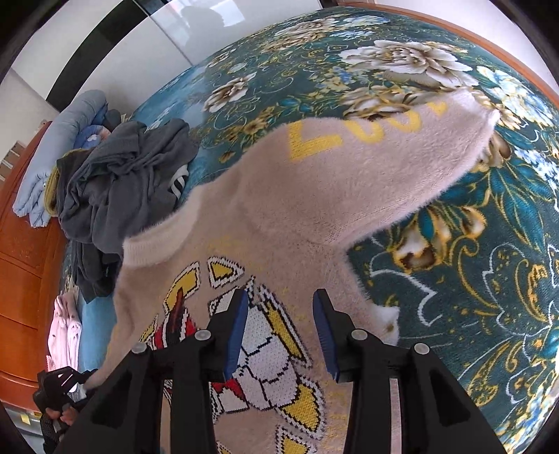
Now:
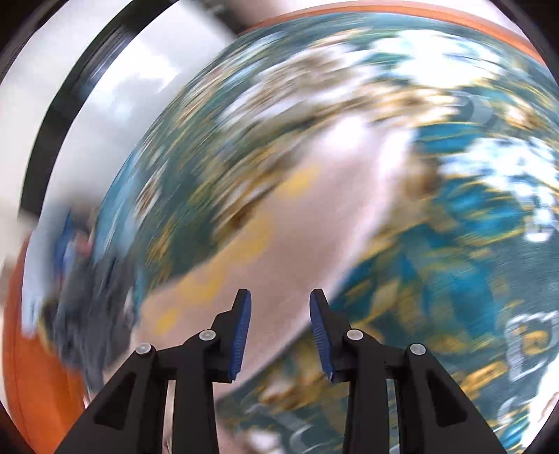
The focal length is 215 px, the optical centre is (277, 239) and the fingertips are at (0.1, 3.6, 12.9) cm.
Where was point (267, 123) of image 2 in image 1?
[391, 74]
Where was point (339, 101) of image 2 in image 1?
[453, 87]
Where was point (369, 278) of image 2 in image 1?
[474, 183]
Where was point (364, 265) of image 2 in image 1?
[472, 175]
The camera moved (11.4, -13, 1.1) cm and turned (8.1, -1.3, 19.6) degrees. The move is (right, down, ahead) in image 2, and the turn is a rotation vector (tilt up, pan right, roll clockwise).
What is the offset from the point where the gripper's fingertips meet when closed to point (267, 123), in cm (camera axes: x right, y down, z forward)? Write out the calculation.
Same point in image 1: (391, 74)
Lens distortion: too large to triangulate
Depth ≈ 26.9 cm
Right of the camera ≈ -1.4 cm
Down from the camera ≈ -16.3 cm
Offset = (right, down, depth) − fingertips = (-1.4, -16.3, 26.9) − (0.1, 3.6, 12.9) = (-1.5, -19.9, 14.0) cm
Is that point where the fingertips would close? no
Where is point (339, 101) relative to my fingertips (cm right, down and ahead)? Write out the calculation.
Same point in image 1: (453, 87)
Lens distortion: too large to triangulate
Depth ≈ 20.6 cm
Right of the camera ≈ 7.3 cm
Down from the camera ≈ -16.3 cm
Offset = (right, down, depth) − fingertips = (7.3, -16.3, 20.6) − (0.1, 3.6, 12.9) = (7.2, -19.9, 7.7) cm
Is that point where the fingertips would close? no
